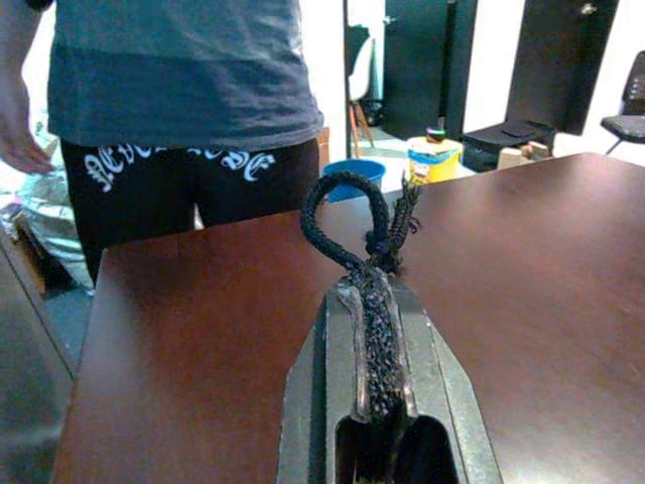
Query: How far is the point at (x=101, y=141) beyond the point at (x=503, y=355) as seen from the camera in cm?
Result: 25.4 cm.
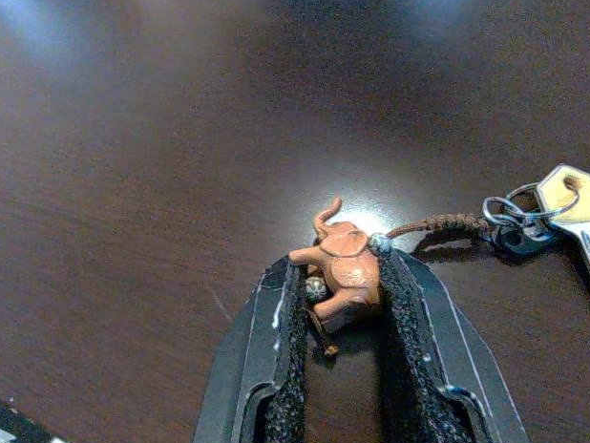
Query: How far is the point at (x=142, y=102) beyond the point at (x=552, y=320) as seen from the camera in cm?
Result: 6.5 cm.
